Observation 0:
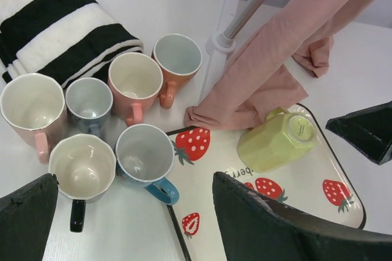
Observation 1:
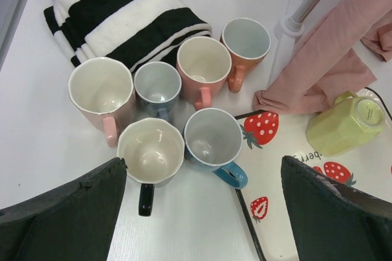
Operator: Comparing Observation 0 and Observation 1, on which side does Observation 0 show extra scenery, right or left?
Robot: Right
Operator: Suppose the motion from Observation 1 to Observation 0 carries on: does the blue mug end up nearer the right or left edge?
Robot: Left
